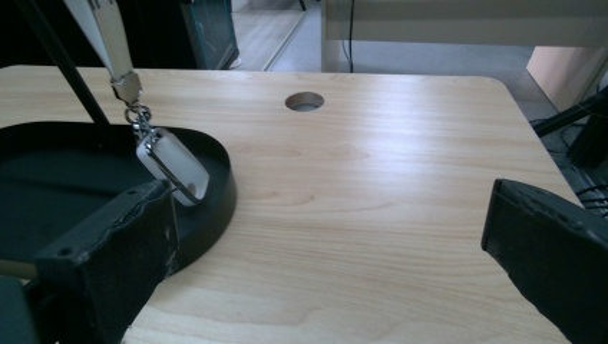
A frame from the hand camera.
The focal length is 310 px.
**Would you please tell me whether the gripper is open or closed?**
The gripper is open.

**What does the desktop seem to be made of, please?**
Light wood or wood-effect laminate

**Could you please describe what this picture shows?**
A robot's gripper is over a light wooden desk, with a white and silver fob hanging from a strap above a black tray on the left.

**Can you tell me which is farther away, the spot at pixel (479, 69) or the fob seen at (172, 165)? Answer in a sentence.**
It's the spot at pixel (479, 69).

